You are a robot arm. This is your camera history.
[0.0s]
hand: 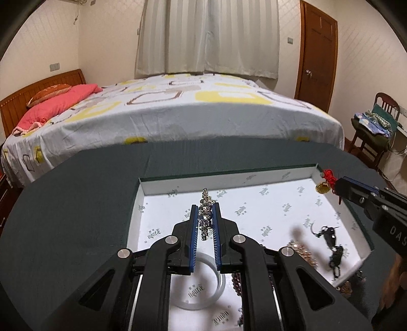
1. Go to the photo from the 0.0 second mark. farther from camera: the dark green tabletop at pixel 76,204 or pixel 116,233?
the dark green tabletop at pixel 76,204
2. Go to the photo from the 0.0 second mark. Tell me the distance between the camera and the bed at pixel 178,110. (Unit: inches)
16.7 in
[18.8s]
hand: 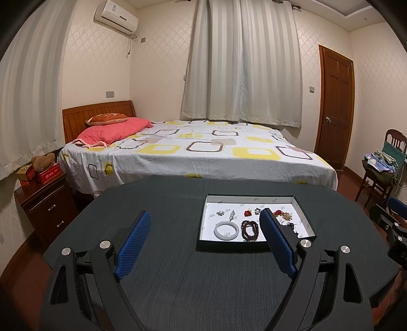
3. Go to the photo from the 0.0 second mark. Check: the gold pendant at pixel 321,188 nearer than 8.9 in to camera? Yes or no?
yes
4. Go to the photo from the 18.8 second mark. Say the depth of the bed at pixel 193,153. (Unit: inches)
33.8 in
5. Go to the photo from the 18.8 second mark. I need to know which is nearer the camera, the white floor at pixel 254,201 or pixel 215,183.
the white floor at pixel 254,201
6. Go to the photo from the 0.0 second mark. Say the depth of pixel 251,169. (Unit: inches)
9.6 in
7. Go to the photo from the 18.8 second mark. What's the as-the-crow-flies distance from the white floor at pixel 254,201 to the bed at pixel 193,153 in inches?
18.0 in
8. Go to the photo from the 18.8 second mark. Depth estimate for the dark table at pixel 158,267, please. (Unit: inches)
11.8 in
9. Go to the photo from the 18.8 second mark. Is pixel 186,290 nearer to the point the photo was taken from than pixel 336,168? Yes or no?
yes
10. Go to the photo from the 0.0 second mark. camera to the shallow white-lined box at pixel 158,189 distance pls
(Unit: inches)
9.3 in
